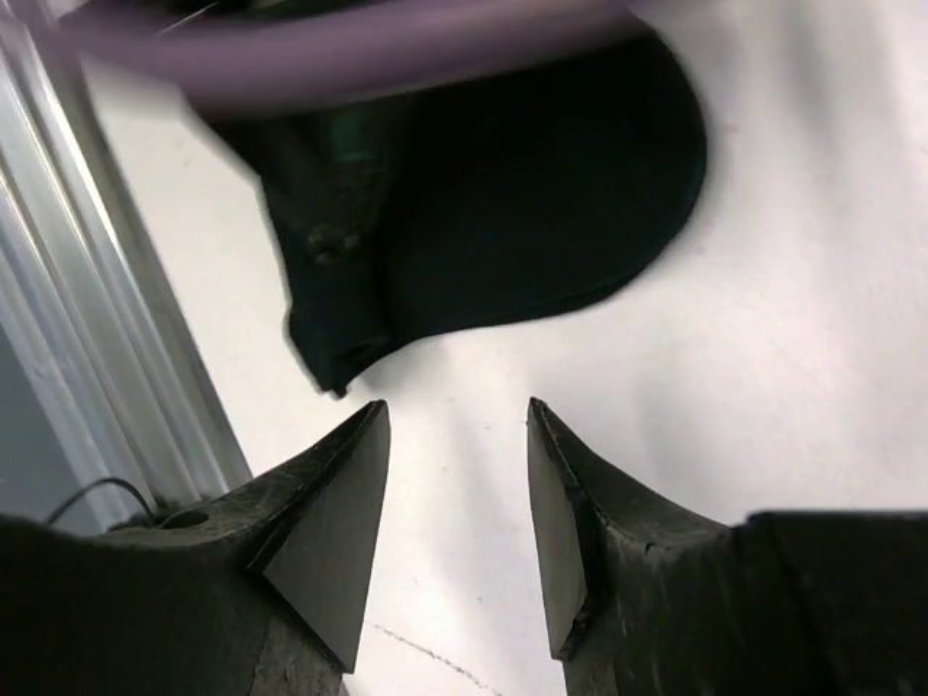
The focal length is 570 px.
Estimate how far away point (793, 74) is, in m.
0.174
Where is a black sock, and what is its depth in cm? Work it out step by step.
Pixel: (508, 203)
Edges: (283, 255), (697, 104)
Size in pixels = sqrt((697 - 283)**2 + (255 - 104)**2) = 441 px
True size ~ 14.9 cm
Depth = focal length * true size / size in pixels = 570 * 14.9 / 441 = 19.3 cm
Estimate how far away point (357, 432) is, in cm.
11.8
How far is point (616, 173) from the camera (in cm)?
19.3
